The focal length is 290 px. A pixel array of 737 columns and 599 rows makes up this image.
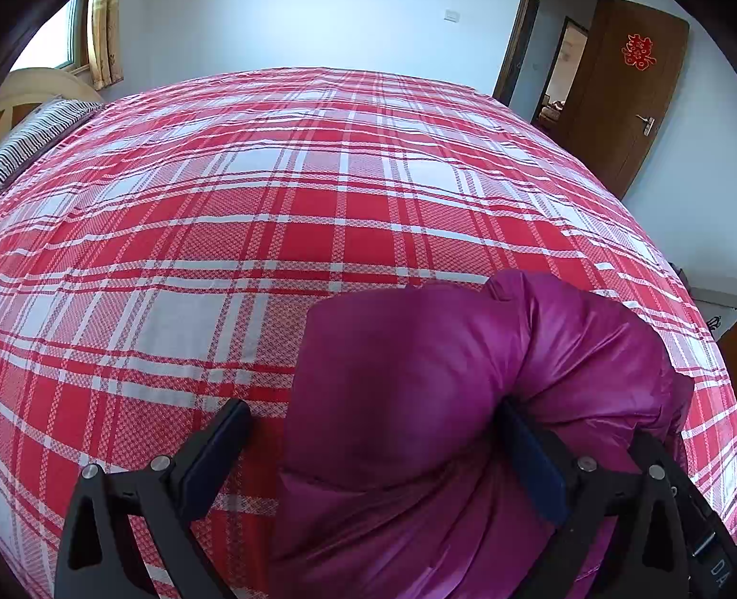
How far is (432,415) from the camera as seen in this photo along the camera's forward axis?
0.293 ft

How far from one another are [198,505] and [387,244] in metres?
0.165

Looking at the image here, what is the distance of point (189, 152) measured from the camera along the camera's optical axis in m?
0.247

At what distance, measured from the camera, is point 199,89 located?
20.63 inches

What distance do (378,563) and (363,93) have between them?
64.1cm

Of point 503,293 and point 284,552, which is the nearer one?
point 284,552

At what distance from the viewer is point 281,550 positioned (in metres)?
0.070

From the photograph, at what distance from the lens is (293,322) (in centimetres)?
13.8

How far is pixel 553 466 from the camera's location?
0.060m

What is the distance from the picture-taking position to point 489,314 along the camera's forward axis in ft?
0.336

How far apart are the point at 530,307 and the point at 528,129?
0.667 metres

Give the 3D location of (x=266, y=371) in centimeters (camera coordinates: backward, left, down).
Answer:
(-12.0, 4.4, 3.1)

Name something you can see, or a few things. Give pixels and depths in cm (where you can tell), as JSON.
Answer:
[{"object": "brown door", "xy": [625, 87]}, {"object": "bed", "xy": [282, 235], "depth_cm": 17.5}, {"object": "yellow curtain", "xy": [103, 35]}, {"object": "striped pillow", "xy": [32, 140]}]

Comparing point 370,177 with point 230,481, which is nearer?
point 230,481

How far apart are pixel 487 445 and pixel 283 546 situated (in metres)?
0.086

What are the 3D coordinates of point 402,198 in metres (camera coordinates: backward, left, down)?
(-0.219, -0.026, -0.079)

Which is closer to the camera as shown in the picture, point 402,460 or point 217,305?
point 402,460

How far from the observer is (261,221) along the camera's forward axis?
0.182 metres
